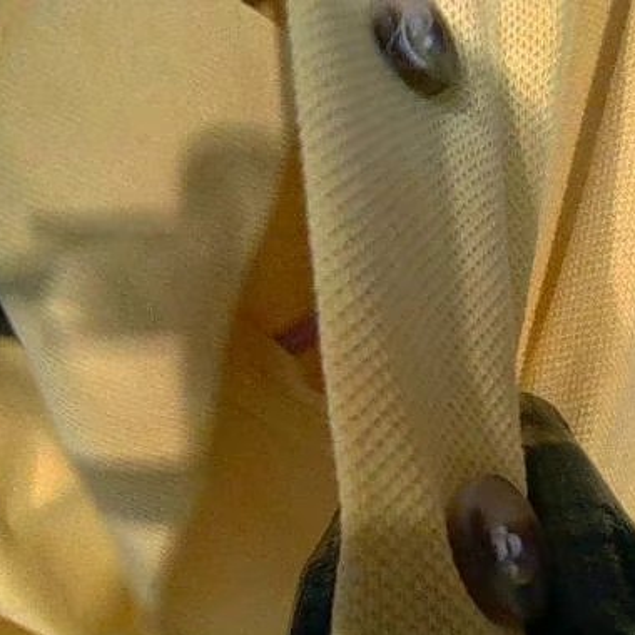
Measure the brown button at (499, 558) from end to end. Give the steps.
Physical span ≈ 1.3 cm
Edge pixels: (483, 477), (512, 624)
Span in pixels = √((512 − 483)² + (624 − 477)²) = 150 px
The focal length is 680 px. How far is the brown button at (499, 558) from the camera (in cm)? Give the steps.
Depth = focal length × physical span / span in pixels = 680 × 1.3 / 150 = 5.9 cm
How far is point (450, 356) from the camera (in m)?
0.064
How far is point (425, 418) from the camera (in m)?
0.062
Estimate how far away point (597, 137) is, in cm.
9.4
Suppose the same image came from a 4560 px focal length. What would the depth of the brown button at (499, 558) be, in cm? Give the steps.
Depth = focal length × physical span / span in pixels = 4560 × 1.3 / 150 = 39.5 cm
